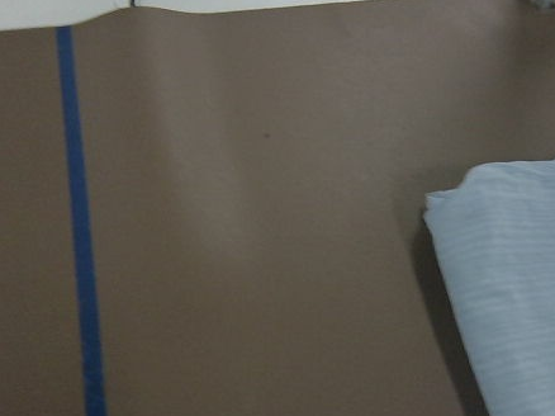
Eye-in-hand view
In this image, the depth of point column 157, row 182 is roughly 373 mm.
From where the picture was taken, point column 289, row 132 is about 401 mm away.
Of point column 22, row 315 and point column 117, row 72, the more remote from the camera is point column 117, row 72.
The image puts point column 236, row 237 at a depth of 359 mm.
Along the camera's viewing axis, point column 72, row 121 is 388 mm out.
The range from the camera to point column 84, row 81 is 404 mm.
